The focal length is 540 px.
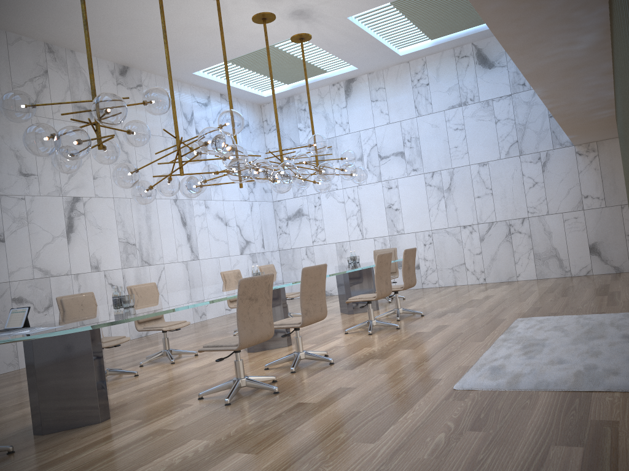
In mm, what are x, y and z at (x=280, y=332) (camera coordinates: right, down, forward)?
(-421, 1196, 6734)

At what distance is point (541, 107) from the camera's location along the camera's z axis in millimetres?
10682

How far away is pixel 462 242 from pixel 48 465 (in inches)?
374

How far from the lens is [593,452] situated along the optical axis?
264 centimetres

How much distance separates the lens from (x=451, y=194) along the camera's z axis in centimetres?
1162

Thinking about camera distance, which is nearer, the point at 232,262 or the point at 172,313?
the point at 172,313

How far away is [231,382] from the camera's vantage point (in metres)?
4.70

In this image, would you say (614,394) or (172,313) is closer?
(614,394)

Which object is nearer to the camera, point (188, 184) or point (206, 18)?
point (188, 184)

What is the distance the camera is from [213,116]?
12204 millimetres

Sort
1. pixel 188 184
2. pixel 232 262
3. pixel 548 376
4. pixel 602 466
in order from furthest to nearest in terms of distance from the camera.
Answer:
pixel 232 262 > pixel 188 184 > pixel 548 376 > pixel 602 466

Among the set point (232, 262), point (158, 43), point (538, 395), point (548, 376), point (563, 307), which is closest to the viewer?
point (538, 395)

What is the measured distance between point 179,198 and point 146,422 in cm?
724

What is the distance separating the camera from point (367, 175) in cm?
853

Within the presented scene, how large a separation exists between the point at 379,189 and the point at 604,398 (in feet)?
30.4

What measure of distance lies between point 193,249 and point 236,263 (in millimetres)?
1405

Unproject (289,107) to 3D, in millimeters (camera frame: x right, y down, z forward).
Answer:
(-633, -3194, 13519)

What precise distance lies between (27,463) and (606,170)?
33.6 ft

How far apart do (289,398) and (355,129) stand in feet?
30.2

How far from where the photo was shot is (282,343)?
673cm

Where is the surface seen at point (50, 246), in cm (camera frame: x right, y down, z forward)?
(-405, 16, 835)

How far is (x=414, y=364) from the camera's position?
494 centimetres

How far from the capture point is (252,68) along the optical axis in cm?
1150
